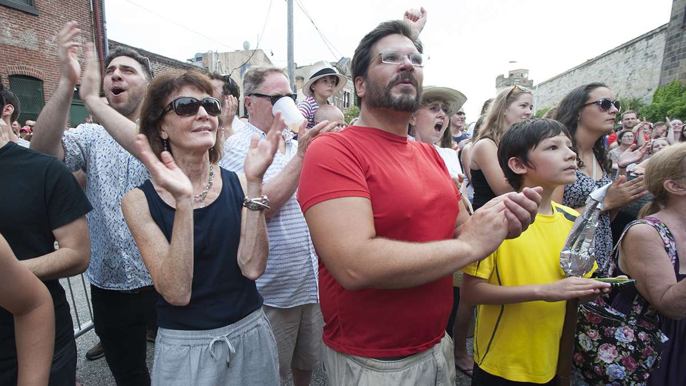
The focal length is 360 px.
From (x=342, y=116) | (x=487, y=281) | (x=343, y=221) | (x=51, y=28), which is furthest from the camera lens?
(x=51, y=28)

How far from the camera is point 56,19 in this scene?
1079 cm

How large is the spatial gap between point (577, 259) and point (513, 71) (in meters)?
57.9

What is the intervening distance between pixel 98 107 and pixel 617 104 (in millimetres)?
3699

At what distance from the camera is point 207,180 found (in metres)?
1.82

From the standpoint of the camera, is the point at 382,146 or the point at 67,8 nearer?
the point at 382,146

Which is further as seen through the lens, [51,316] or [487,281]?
[487,281]

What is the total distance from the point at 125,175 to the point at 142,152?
38.8 inches

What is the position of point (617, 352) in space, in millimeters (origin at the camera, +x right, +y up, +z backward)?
(1350, -785, -1778)

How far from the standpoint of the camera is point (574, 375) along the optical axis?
228 cm

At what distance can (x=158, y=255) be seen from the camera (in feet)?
4.93

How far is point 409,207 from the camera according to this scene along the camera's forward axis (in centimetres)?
138

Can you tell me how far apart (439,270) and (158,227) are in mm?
1190

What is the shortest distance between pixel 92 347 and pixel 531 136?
4005 mm

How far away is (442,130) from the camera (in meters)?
3.34

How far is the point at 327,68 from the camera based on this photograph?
4.07 m

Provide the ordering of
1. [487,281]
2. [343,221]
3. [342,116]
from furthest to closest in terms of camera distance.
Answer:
1. [342,116]
2. [487,281]
3. [343,221]

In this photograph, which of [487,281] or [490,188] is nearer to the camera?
[487,281]

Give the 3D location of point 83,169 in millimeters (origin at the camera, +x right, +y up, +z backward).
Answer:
(-1723, 155, -2395)

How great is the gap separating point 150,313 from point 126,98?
1.44 m

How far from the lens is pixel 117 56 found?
248 cm

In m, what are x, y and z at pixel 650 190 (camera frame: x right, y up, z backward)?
(1.85, 0.02, -2.17)

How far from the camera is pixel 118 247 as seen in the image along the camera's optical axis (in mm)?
2250
